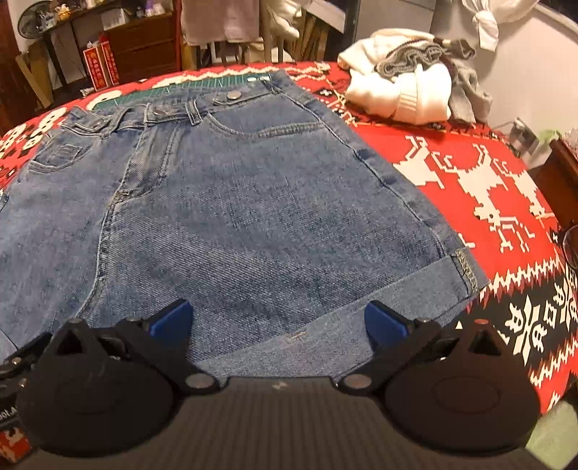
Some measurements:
Is it point (504, 203) or point (170, 30) that's closer to the camera?

point (504, 203)

what is distance of point (127, 251) to the camera
(in centimetres)

15.9 cm

What is the depth value of point (189, 56)? (in centimetres)

131.5 cm

